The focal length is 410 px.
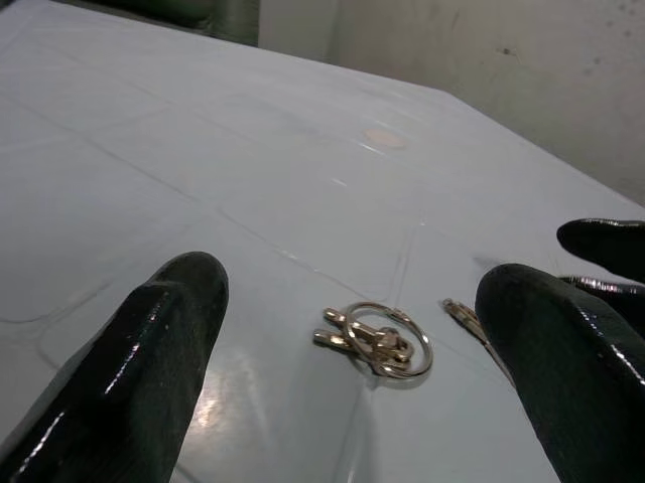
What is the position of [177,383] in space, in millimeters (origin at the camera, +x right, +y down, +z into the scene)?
(-26, 25, 72)

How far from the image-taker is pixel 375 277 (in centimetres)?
21.6

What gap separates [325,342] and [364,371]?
19 mm

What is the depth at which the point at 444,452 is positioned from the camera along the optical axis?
0.460 feet

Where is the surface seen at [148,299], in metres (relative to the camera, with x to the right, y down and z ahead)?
(-0.031, 0.010, 0.070)

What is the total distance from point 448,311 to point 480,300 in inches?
4.46

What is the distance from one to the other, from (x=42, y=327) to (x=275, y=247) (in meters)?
0.107

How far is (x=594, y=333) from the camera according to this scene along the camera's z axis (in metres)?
0.065

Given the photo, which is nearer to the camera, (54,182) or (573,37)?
(54,182)

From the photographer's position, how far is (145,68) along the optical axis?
1.380 feet

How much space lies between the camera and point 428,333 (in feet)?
0.624

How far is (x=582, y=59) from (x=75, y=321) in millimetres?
1018

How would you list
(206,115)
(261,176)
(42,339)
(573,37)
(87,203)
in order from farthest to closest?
(573,37), (206,115), (261,176), (87,203), (42,339)

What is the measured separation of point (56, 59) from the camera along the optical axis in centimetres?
36.7

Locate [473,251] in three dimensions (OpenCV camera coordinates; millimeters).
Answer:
(101, 6, 275)

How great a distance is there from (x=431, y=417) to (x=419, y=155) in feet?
1.076

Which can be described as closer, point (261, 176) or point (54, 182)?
point (54, 182)

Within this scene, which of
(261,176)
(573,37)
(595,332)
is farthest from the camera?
(573,37)

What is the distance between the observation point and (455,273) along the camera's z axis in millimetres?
243

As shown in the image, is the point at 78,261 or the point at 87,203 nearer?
the point at 78,261

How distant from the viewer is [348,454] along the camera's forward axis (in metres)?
0.130

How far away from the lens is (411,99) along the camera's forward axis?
2.485 ft

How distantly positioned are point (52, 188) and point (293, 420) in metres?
0.166
